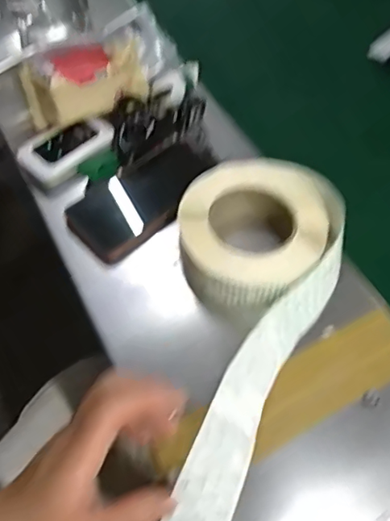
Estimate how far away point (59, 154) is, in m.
0.55
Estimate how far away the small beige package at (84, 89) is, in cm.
57.5
